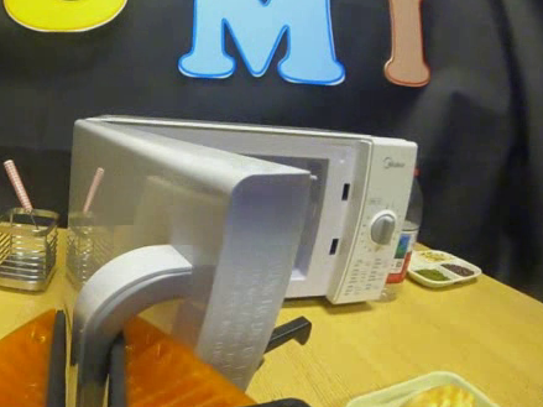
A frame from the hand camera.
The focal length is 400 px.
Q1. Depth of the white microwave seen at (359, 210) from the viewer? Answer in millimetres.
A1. 474 mm.

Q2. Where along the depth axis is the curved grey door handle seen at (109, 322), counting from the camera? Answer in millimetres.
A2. The curved grey door handle seen at (109, 322) sits about 115 mm away.

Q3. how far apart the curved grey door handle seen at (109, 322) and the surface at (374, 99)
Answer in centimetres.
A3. It comes to 83.9 cm.

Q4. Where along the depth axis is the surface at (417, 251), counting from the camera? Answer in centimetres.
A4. Close to 75.9 cm.

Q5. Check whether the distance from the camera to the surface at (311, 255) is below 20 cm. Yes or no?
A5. no

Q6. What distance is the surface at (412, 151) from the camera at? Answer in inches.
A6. It's 18.4 in away.

